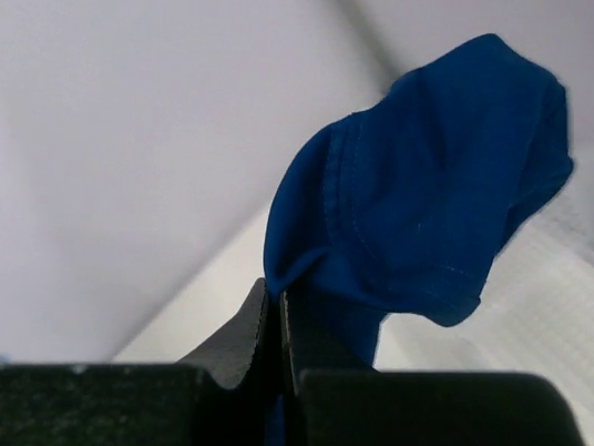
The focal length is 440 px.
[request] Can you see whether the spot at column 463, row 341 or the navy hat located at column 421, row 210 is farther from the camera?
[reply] The spot at column 463, row 341.
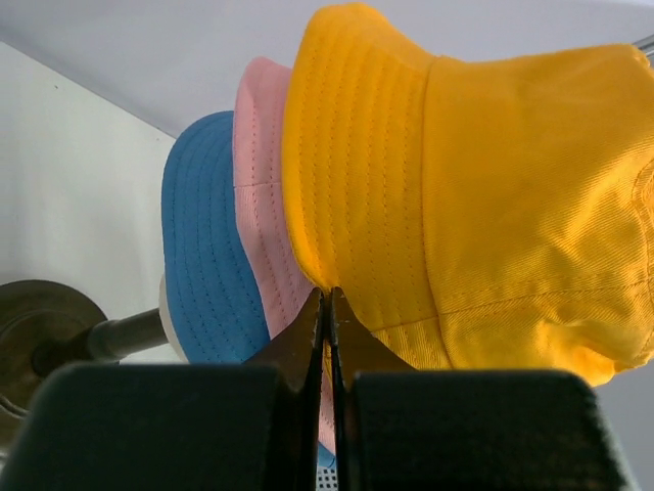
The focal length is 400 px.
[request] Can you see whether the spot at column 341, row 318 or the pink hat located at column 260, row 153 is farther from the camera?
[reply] The pink hat located at column 260, row 153.
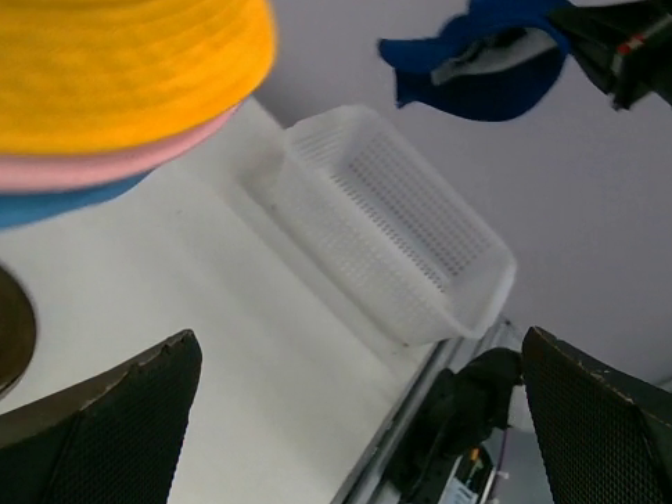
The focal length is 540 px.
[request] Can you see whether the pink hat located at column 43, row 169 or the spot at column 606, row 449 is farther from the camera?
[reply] The pink hat located at column 43, row 169.
